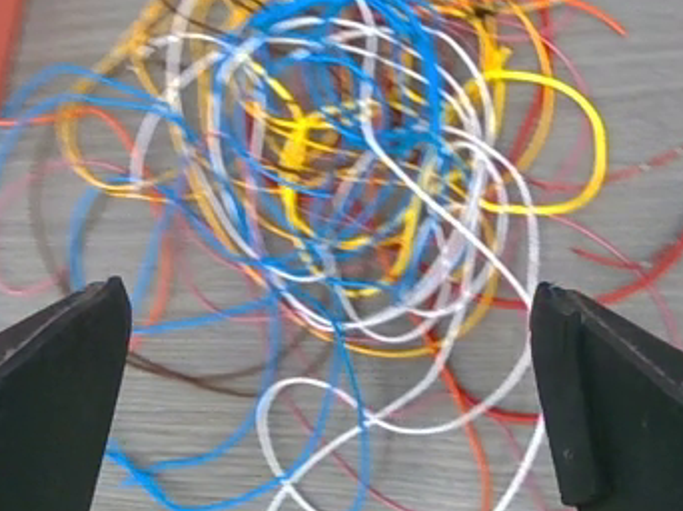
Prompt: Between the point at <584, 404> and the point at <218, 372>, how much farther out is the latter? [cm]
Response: 22.8 cm.

